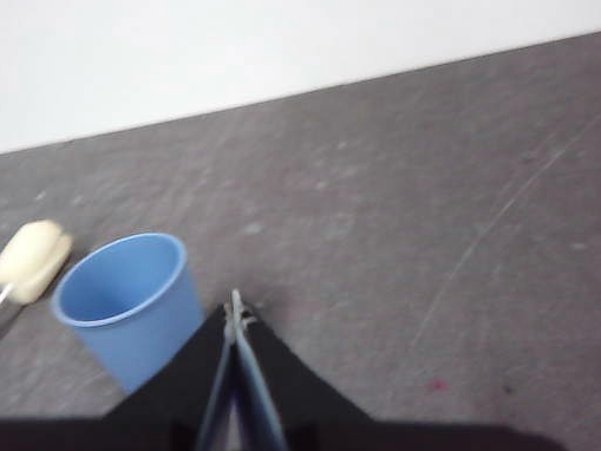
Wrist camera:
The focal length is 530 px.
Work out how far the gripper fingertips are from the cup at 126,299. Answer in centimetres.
That's about 25.1cm.
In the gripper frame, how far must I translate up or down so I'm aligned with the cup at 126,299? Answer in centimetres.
Shift 11.7cm down.
